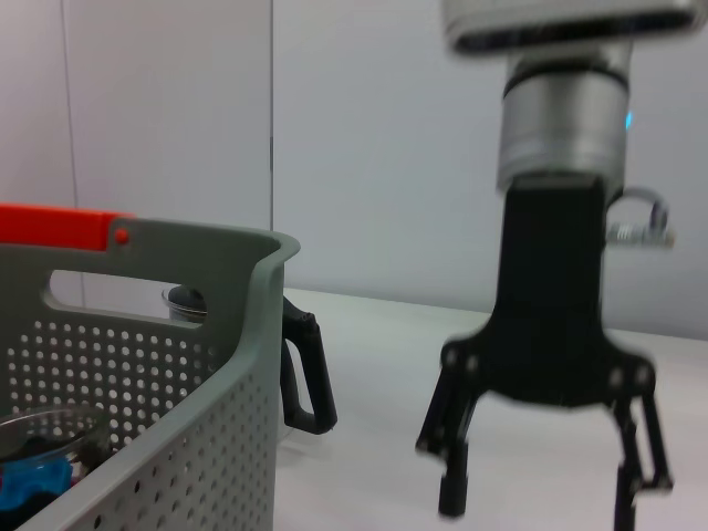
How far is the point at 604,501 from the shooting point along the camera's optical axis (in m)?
0.48

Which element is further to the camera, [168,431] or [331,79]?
[331,79]

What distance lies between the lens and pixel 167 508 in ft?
0.80

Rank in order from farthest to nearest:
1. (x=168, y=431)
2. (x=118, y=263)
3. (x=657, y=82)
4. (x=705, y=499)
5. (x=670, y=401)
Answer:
(x=657, y=82), (x=670, y=401), (x=705, y=499), (x=118, y=263), (x=168, y=431)

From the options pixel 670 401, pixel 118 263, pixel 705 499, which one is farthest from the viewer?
pixel 670 401

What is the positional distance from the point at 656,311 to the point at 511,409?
32.2 cm

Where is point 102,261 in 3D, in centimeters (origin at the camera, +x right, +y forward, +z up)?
(-14.7, 40.8, 0.5)

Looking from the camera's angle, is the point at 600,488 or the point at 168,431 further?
the point at 600,488

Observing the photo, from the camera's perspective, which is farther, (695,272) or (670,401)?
(695,272)

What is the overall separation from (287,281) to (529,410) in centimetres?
43.1

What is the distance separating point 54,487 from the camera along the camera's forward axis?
32.6cm

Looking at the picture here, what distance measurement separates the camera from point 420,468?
1.658 feet

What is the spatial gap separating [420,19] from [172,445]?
0.68m

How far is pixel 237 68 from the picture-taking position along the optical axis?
0.87 m

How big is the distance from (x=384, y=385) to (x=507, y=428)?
0.406 feet

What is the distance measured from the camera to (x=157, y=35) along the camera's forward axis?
87.8 cm

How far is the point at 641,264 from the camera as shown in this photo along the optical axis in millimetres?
812

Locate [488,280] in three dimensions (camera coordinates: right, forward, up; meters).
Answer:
(0.181, 0.865, -0.014)

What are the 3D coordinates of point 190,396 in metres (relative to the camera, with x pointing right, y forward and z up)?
(-0.058, 0.252, -0.047)

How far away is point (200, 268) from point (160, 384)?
8.1cm

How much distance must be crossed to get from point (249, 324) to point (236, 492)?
0.252 ft

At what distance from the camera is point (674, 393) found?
65.2 centimetres

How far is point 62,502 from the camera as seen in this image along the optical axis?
187 mm
